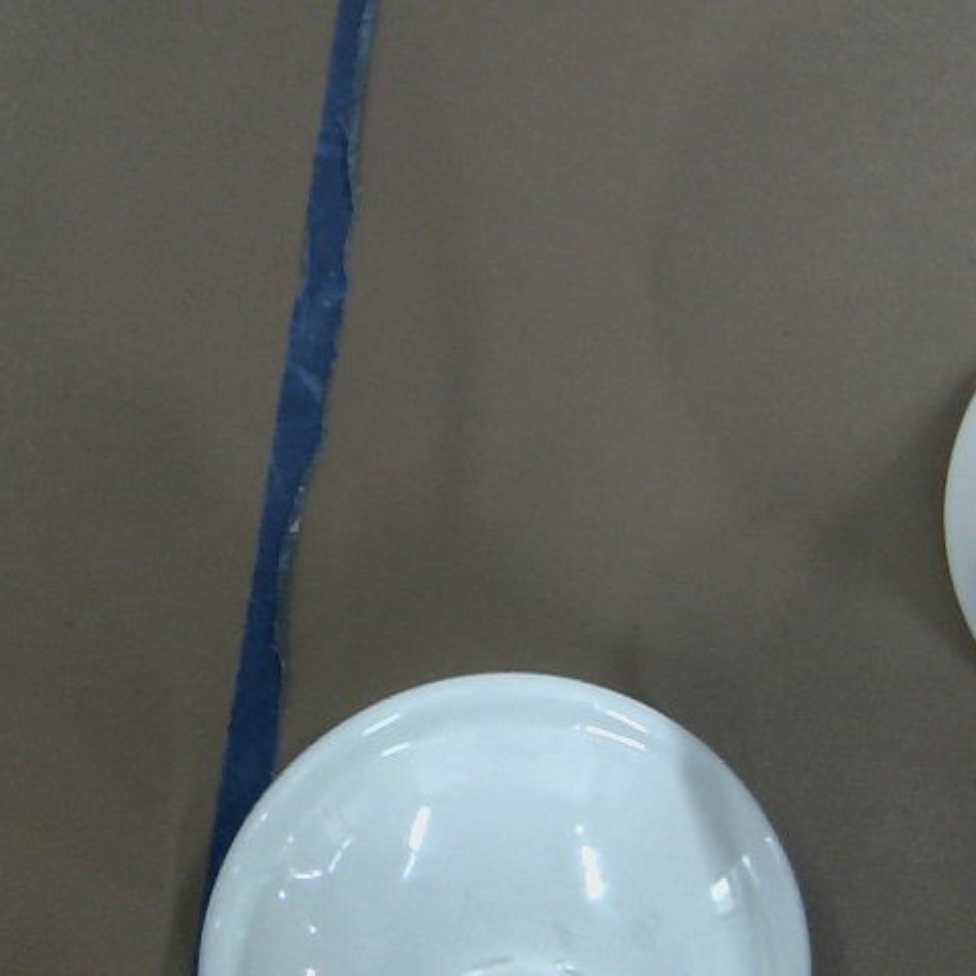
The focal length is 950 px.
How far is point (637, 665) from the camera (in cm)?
17.8
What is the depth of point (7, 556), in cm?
17.4
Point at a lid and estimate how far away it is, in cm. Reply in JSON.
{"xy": [505, 834], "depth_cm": 16.3}
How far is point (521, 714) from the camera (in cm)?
16.4
